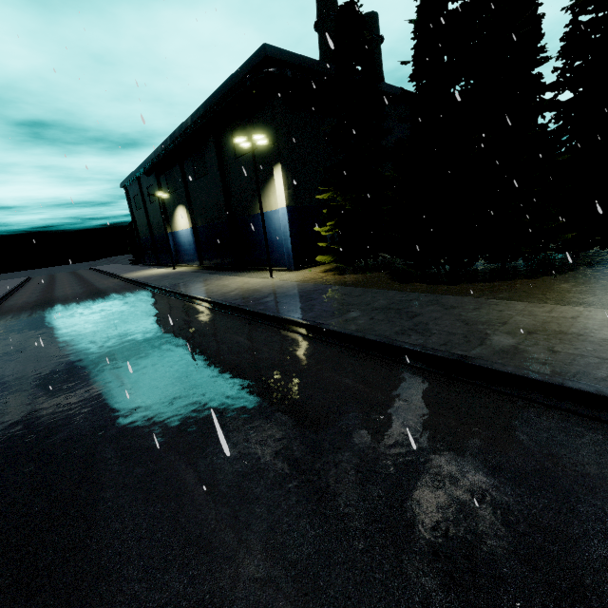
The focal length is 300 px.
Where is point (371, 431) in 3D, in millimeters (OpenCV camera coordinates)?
(1191, 2241, 5332)

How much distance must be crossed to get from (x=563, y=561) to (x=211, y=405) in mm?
6039

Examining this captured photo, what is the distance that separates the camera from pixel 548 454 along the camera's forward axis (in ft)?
14.4

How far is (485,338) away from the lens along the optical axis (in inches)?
308

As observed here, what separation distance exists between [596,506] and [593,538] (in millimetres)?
482

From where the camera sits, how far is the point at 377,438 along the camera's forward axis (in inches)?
203

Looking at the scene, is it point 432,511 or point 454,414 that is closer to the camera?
point 432,511

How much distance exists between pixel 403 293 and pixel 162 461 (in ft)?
36.5

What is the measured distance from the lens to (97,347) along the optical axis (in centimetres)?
1209

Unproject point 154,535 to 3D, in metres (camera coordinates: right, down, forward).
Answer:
(-1.93, 2.99, 3.93)

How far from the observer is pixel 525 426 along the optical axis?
5.01 m

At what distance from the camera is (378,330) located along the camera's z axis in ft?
30.7

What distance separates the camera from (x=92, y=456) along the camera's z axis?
561 cm

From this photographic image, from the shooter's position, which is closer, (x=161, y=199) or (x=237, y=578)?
(x=237, y=578)

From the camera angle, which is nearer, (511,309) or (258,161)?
(511,309)

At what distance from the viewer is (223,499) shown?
14.2 ft

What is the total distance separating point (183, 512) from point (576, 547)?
4652 millimetres

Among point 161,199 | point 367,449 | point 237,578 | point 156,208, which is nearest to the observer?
point 237,578

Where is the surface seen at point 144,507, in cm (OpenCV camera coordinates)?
(-228, 292, 436)

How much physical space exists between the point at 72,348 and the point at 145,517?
1097 centimetres

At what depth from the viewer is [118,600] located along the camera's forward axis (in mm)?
3246

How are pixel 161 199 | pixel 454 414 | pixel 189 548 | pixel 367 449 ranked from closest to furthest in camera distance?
pixel 189 548
pixel 367 449
pixel 454 414
pixel 161 199

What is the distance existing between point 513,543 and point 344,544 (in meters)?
1.84
